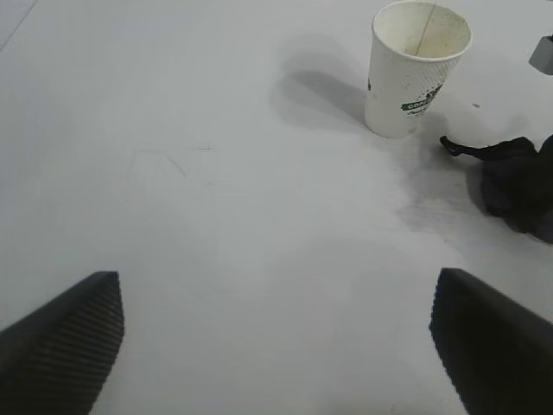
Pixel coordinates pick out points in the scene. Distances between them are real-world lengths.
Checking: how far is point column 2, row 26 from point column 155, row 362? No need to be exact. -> roughly 45cm
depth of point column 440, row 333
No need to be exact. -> roughly 12cm
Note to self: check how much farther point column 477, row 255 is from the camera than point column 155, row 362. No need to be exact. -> roughly 6cm
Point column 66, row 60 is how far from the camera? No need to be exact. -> roughly 51cm
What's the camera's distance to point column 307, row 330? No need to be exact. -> roughly 35cm
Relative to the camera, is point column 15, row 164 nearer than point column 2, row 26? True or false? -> true
